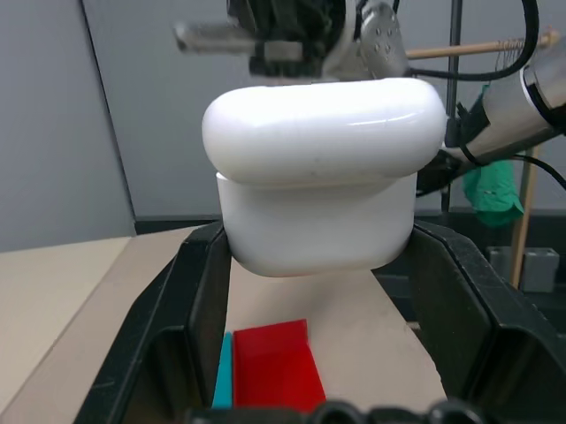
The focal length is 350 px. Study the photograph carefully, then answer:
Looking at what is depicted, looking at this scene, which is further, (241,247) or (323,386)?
(323,386)

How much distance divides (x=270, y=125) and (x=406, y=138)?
2.7cm

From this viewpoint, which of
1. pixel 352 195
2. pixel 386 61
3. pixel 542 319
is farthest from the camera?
pixel 386 61

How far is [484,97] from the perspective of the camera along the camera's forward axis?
32.6cm

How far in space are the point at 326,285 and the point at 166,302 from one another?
0.39 m

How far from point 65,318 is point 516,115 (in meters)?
0.57

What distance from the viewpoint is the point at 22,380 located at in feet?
1.16

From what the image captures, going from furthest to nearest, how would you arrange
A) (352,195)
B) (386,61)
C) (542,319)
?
(386,61) → (352,195) → (542,319)

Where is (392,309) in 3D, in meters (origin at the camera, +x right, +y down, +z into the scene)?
(0.119, 0.105, 0.377)

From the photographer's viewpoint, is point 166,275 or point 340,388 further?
point 340,388

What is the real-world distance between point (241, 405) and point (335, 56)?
0.919 ft

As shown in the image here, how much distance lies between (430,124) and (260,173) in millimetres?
36

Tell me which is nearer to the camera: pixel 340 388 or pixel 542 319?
pixel 542 319

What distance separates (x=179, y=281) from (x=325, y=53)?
0.21m

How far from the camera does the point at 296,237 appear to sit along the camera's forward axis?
0.09 meters

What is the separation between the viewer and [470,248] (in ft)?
0.25

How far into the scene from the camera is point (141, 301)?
0.210ft

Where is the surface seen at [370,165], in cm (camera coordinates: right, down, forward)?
(1.8, -1.0, 7.1)

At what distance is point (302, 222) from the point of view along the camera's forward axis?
0.278 feet

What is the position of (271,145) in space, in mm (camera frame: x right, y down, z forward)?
(-2, -13, 68)

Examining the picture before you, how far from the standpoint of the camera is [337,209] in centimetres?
8.3

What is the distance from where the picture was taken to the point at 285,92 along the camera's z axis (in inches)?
2.79

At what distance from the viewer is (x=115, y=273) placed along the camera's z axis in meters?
0.57
